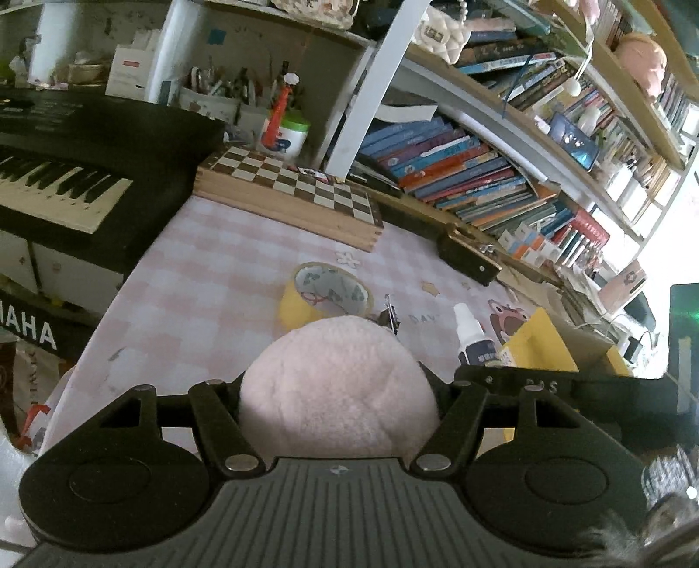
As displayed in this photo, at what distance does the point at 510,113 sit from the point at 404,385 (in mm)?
640

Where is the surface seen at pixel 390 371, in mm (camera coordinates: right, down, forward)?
(16, 25, 97)

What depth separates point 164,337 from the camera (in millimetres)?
254

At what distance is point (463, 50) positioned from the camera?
0.474 m

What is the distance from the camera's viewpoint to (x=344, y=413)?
8.8 centimetres

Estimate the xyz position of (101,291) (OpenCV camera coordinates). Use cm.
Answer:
(-70.0, 0.2, 78.7)

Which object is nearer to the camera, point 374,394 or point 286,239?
point 374,394

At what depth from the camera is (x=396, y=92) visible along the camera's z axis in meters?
0.594

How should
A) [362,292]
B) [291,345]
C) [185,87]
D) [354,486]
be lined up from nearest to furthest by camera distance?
[354,486]
[291,345]
[362,292]
[185,87]

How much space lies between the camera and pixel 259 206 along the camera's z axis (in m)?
0.448

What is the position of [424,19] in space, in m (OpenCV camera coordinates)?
(0.148, -0.462, 0.398)

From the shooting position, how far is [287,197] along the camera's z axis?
445 millimetres

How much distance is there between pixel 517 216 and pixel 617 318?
0.416 m

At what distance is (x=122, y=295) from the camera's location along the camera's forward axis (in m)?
0.263

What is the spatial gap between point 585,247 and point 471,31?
2.249 feet

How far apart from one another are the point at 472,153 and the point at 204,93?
0.602m

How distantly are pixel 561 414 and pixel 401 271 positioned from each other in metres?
0.443

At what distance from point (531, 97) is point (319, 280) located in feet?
2.086

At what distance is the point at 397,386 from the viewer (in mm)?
94

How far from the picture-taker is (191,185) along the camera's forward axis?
426mm

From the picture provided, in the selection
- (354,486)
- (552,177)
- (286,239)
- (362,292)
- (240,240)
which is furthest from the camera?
(552,177)

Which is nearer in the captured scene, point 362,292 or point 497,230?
point 362,292

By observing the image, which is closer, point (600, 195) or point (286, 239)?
point (286, 239)
